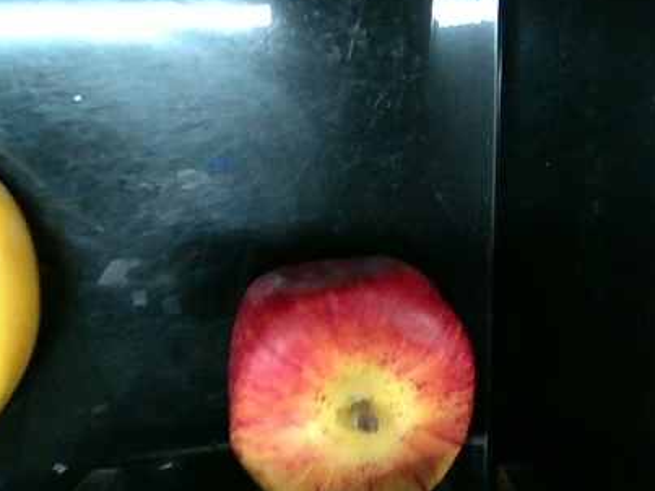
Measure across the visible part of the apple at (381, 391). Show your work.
Physical size ≈ 6.2 cm
Edges: (229, 391), (473, 391)
Apparent size = 473 - 229 = 244 px
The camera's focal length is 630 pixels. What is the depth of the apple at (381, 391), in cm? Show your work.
Distance from the camera = focal length × physical size / apparent size = 630 × 6.2 / 244 = 16.0 cm
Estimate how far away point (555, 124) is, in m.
0.179
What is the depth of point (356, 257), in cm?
21.2
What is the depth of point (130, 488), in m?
0.211
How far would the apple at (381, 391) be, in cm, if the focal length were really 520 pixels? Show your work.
Distance from the camera = focal length × physical size / apparent size = 520 × 6.2 / 244 = 13.2 cm
